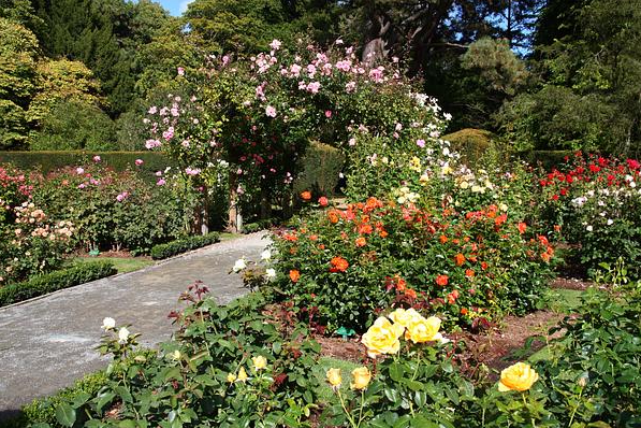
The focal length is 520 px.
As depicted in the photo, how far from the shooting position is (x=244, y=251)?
8444 mm

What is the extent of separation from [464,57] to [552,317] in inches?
596

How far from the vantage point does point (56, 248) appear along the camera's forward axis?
6852 mm

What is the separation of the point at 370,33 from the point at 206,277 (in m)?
14.3

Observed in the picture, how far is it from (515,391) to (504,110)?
19.1 metres

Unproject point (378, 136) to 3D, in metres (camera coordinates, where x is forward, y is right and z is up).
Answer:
(9.20, 1.03, 1.39)

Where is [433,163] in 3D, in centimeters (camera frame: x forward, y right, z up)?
(719, 157, 69)

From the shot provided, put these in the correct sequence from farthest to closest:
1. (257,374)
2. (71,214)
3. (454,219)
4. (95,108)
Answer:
(95,108)
(71,214)
(454,219)
(257,374)

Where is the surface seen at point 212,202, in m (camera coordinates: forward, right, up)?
(10.82, -2.27, 0.24)

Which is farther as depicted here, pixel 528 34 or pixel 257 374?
pixel 528 34

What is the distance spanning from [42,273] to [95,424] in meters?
5.65

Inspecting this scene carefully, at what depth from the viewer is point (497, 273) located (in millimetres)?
4521

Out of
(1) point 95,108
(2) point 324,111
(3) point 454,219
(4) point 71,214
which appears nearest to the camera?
(3) point 454,219

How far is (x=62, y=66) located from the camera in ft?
82.4

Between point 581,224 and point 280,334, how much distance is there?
4.82m

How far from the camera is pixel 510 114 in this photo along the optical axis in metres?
17.3

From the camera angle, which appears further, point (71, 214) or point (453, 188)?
point (71, 214)

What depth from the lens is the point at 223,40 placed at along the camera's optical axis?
2871 cm

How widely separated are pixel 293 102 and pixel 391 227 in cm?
617

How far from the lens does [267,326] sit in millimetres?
2293

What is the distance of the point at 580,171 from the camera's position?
23.1 ft

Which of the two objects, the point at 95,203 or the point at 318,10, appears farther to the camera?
the point at 318,10

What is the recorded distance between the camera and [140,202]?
8.61 m
